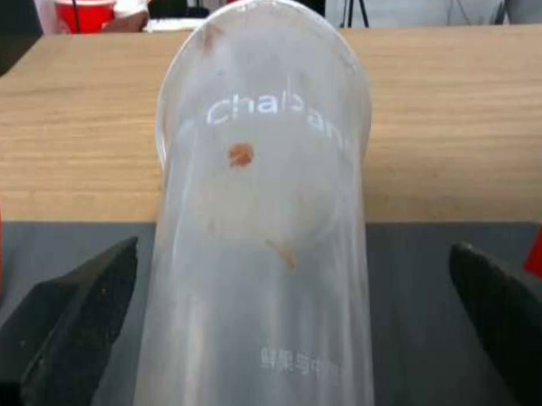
> what is distance of the spot at pixel <435, 114> to the camera
Tell me briefly.
Looks like 27.2 cm.
> So how much further back is the spot at pixel <13, 24> than the spot at pixel <208, 116>, then? Tell me briefly.
Estimated 23.7 cm.
> Give the depth of the spot at pixel <539, 85> relative to the camera. Tell me briefly.
Roughly 30.0 cm from the viewpoint.
> Estimate how far from the lens the spot at pixel <431, 364> is. Tell me briefly.
Maybe 14.7 cm.
> Which of these two is further from the camera: the spot at pixel <372, 193>, the spot at pixel <54, 390>? Answer in a sentence.
The farther one is the spot at pixel <372, 193>.
> The spot at pixel <13, 24> to the spot at pixel <372, 193>, how far? Tell me briefly.
Around 36.5 cm, point to point.
